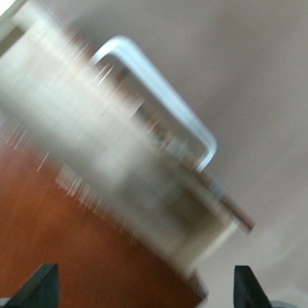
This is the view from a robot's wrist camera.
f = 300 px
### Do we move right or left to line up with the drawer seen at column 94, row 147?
For the drawer seen at column 94, row 147, it's left.

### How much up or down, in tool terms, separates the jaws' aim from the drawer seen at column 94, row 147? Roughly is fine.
Moving 58 mm up aligns it.

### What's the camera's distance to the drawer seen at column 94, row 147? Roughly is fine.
It's about 345 mm away.

